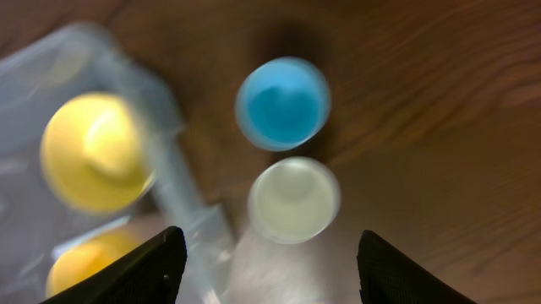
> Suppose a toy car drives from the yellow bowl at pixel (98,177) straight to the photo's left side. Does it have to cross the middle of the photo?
no
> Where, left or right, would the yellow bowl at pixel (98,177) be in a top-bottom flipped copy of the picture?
left
